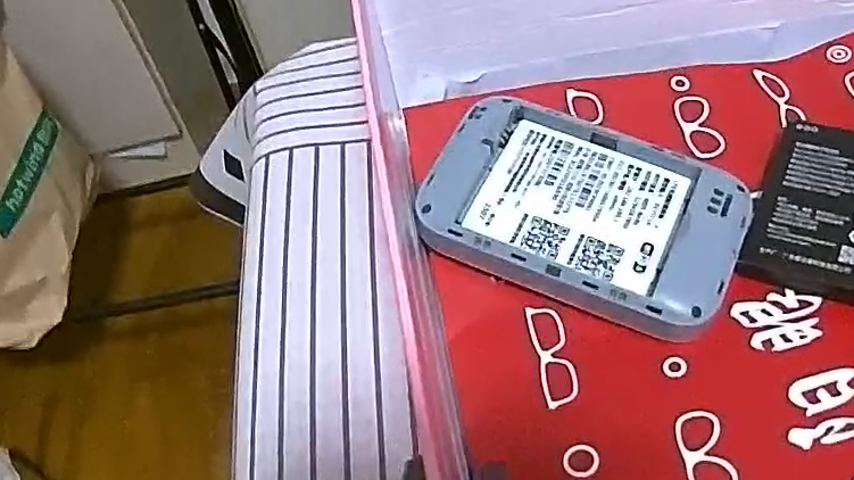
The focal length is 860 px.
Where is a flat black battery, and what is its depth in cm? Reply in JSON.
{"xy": [836, 214], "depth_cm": 24.2}
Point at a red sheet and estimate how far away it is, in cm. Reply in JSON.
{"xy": [836, 402], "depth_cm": 21.6}
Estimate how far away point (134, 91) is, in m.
1.141
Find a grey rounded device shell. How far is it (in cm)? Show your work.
Location: (580, 214)
Edges: (436, 157), (735, 271)
Size in pixels = sqrt((735 - 436)^2 + (271 - 157)^2) = 320 px
True size ≈ 9.9 cm
Distance from the camera = focal length * true size / size in pixels = 860 * 9.9 / 320 = 26.6 cm
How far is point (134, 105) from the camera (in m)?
1.158
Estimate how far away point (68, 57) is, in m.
1.075
